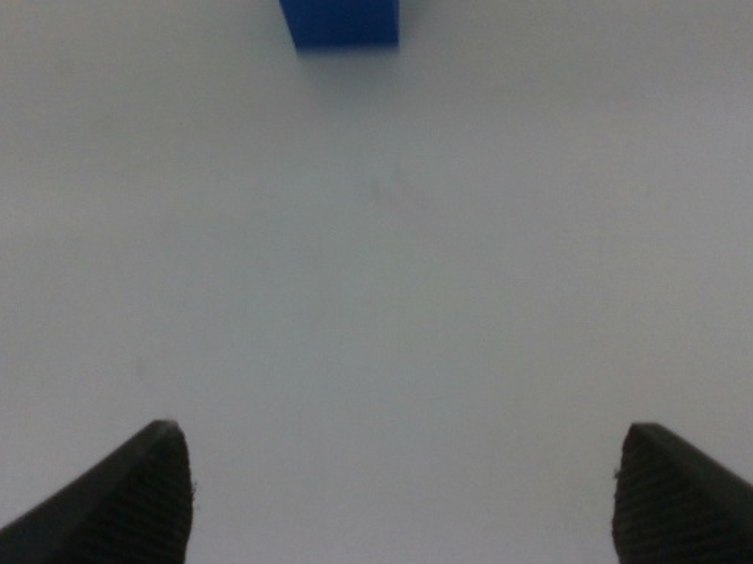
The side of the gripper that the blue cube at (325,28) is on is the left.
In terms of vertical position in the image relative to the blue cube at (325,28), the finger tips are further down.
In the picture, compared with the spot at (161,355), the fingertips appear lower.
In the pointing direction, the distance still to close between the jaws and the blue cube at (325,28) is 24.2 cm.
